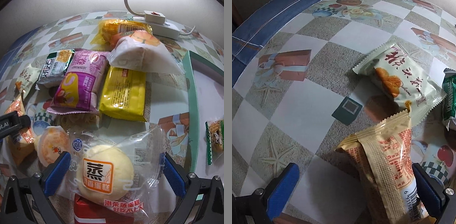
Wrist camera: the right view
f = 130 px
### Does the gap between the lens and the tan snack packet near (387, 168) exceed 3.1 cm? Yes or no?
Yes.

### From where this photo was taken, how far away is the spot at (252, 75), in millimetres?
152 mm.

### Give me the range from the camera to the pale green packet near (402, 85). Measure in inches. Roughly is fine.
4 in.

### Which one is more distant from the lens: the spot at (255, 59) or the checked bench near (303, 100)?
The spot at (255, 59).

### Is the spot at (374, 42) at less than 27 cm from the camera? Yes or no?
Yes.

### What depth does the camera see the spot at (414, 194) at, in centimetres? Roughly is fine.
7 cm.

